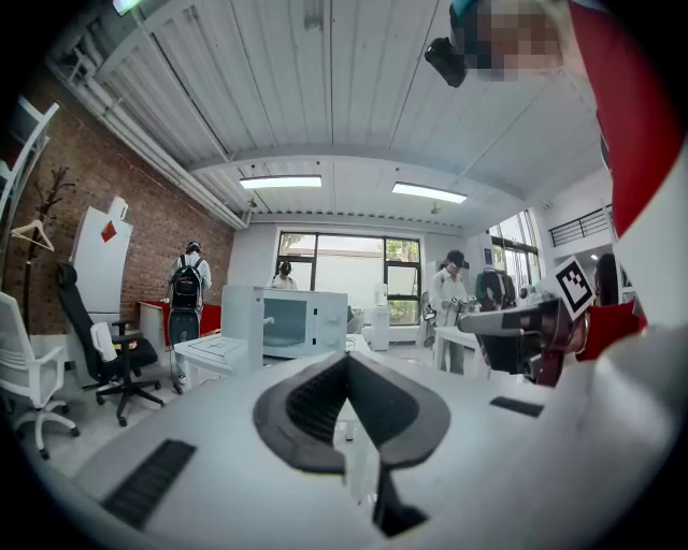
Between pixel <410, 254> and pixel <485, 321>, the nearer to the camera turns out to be pixel <485, 321>.
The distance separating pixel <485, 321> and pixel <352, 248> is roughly 3.69 m.
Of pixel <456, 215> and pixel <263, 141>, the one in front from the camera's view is pixel <263, 141>.
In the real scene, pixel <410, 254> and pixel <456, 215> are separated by 1.42 m, point to point.
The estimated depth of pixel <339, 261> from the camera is 3.71 m.
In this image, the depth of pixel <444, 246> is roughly 3.72 m.
